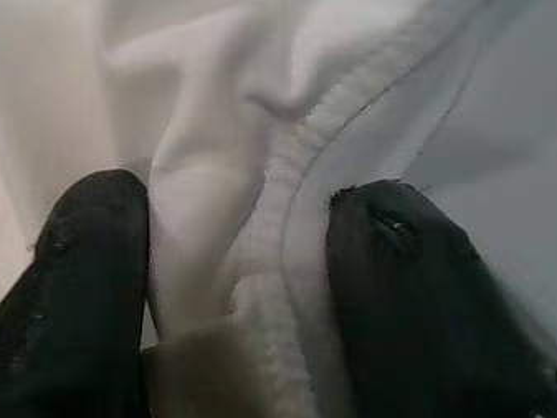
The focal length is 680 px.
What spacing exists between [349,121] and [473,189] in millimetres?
20

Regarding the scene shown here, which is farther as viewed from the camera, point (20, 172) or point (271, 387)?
point (20, 172)

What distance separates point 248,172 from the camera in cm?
9.4

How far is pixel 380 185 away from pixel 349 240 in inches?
0.46

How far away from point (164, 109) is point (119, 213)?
0.075ft

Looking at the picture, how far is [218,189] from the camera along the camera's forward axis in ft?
0.302

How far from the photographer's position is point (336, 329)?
8.9 cm

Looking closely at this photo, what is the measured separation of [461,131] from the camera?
0.099 meters

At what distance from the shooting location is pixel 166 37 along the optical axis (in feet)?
0.307

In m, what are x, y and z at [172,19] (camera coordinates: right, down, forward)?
(-0.015, -0.027, 0.093)

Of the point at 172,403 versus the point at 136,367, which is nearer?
the point at 136,367

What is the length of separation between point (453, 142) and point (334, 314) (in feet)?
0.101

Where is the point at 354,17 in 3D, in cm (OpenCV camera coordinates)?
(1.0, -2.6, 9.1)

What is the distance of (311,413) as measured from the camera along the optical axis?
85mm

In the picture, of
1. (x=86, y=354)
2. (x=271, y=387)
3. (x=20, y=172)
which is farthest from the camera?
(x=20, y=172)

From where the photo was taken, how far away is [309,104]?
3.65 inches

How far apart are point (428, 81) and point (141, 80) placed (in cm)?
4.1

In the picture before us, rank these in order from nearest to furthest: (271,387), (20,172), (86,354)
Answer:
(86,354), (271,387), (20,172)

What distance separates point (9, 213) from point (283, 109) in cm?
5.2

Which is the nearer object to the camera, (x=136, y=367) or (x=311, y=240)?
(x=136, y=367)

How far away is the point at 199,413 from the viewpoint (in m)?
0.089

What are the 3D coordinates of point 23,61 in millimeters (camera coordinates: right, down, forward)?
(-43, -25, 108)

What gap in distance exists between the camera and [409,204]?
8.8 centimetres
